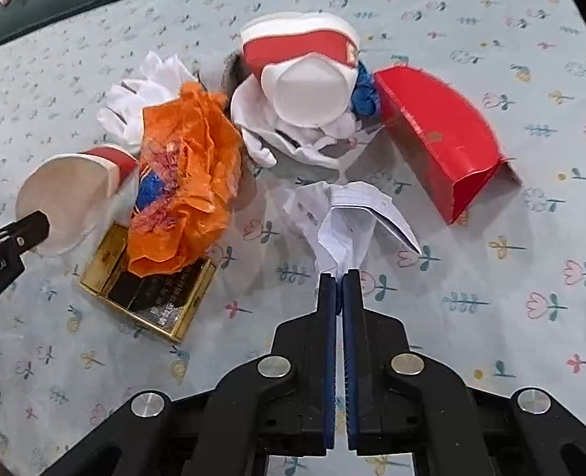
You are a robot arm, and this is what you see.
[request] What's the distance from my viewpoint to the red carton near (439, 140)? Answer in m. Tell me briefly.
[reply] 0.189 m from the camera.
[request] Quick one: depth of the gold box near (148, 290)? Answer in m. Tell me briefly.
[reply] Depth: 0.244 m.
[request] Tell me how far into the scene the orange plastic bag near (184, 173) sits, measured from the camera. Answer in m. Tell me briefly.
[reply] Approximately 0.250 m.
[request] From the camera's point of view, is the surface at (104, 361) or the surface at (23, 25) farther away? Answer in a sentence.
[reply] The more distant is the surface at (23, 25).
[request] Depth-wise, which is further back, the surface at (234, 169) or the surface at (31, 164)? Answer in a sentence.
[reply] The surface at (31, 164) lies farther out.
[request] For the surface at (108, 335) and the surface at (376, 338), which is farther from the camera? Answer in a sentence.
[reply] It's the surface at (108, 335).
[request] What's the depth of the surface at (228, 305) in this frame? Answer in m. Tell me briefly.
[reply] Looks like 0.239 m.
